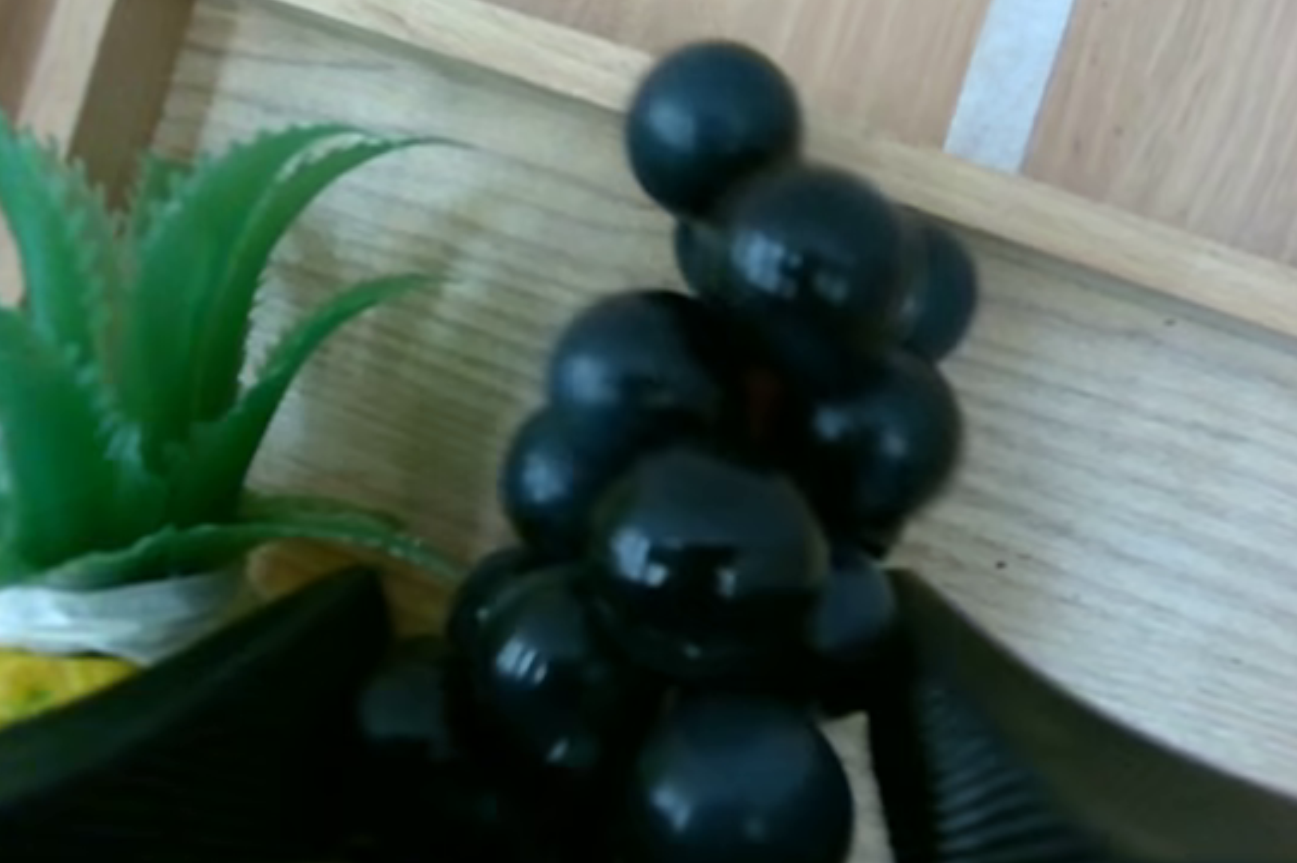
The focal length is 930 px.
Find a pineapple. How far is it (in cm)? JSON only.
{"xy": [111, 423], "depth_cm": 9.6}
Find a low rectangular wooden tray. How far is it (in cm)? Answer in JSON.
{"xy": [1219, 511], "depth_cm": 13.0}
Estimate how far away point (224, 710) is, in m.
0.08
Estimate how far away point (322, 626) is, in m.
0.10
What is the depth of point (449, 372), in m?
0.14
